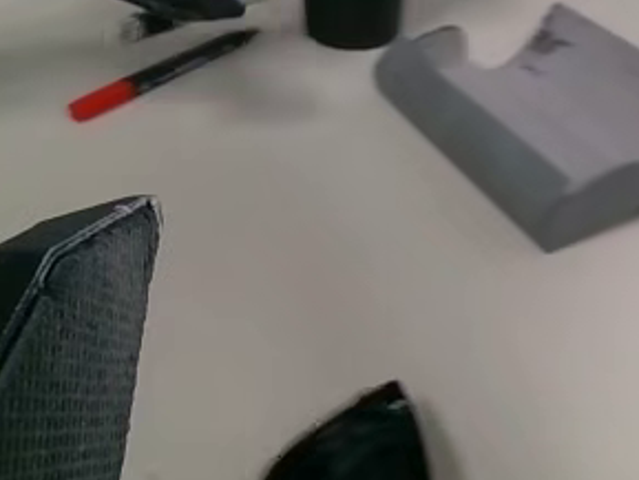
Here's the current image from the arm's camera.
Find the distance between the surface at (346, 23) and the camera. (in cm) 48.5
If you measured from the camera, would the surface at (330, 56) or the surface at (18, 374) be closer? surface at (18, 374)
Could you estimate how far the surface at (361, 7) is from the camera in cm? 48.1
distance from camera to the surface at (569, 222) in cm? 34.9
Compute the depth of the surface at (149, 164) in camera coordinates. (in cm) 40.7
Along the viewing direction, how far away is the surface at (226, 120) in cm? 43.8
